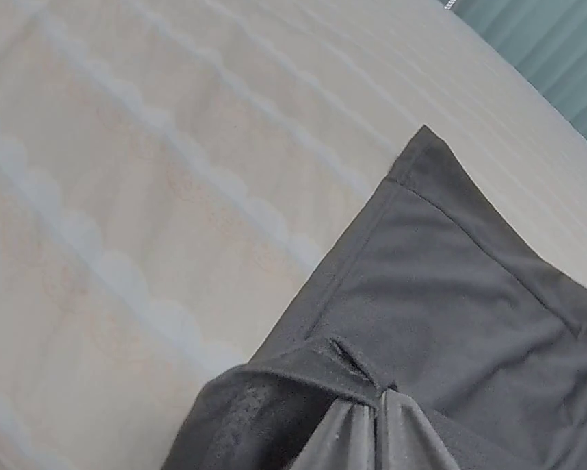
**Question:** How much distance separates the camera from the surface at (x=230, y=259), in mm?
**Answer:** 177 mm

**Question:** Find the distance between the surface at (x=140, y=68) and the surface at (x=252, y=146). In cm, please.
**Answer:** 9.2 cm

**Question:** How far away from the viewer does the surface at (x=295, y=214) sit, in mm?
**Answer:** 209 mm

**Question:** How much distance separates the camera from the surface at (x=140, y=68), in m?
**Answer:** 0.217 m

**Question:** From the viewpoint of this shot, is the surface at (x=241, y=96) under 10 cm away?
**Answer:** no

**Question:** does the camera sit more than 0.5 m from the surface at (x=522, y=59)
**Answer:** yes

